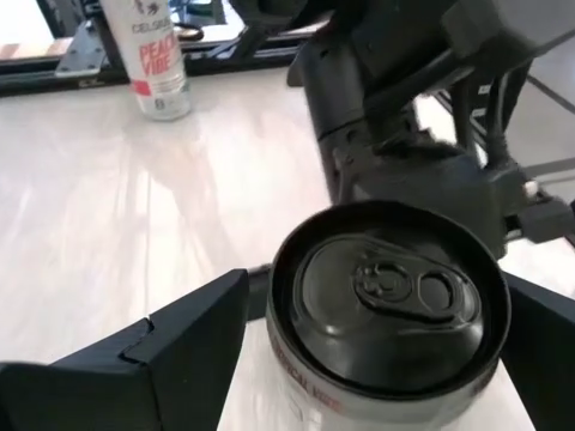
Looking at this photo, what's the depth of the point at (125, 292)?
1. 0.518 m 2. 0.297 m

2

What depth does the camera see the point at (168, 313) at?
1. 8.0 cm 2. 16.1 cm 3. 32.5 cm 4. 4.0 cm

1

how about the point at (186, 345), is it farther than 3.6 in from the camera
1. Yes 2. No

2

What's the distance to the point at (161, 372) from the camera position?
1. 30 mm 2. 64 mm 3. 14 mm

2

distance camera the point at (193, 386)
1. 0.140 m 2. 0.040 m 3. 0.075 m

3

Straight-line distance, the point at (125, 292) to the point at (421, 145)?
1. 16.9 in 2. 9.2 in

2

